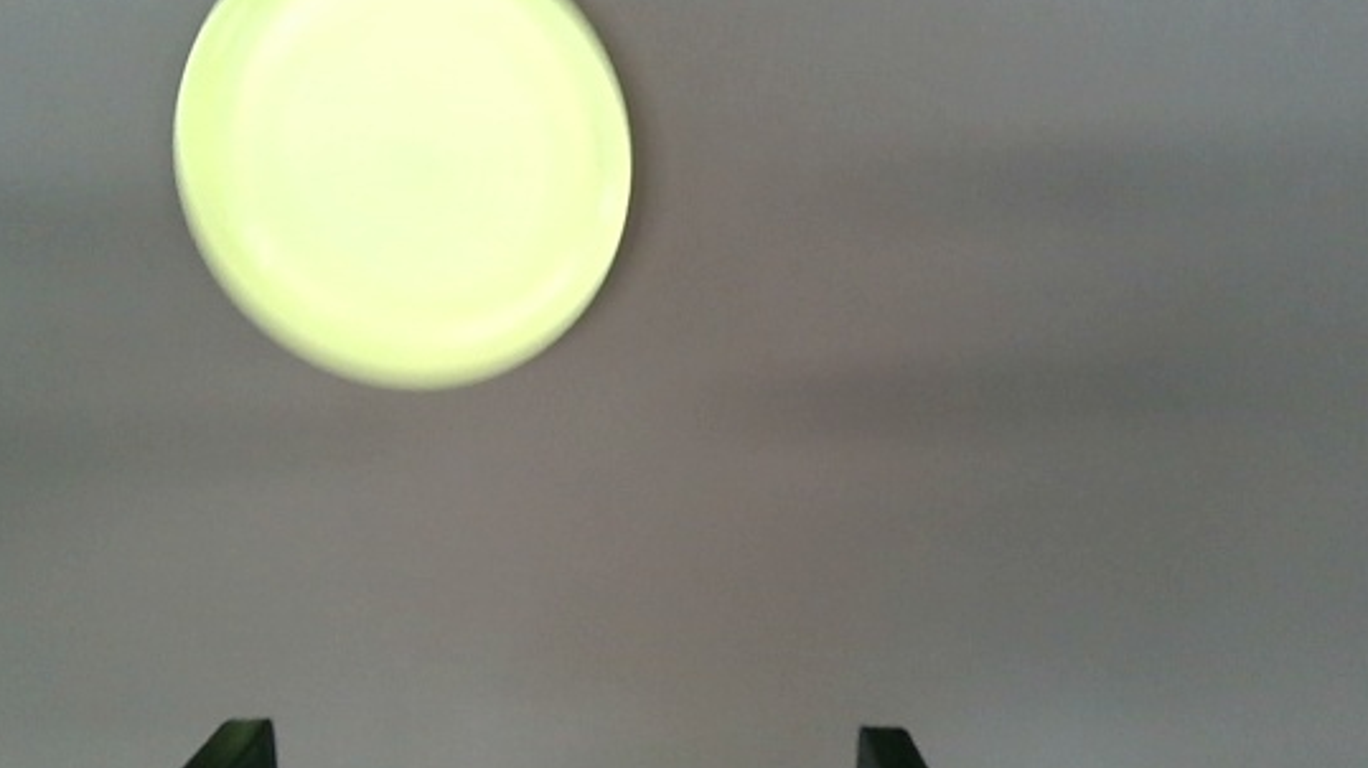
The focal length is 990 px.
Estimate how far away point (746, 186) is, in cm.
42.5
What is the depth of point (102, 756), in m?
0.539
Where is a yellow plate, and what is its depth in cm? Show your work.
Position in the image: (400, 133)
Opposite edges: (176, 152), (629, 152)
Apparent size = 629 - 176 = 453 px
Physical size ≈ 18.5 cm
Distance from the camera = focal length · physical size / apparent size = 990 · 18.5 / 453 = 40.4 cm
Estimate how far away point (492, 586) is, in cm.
50.1
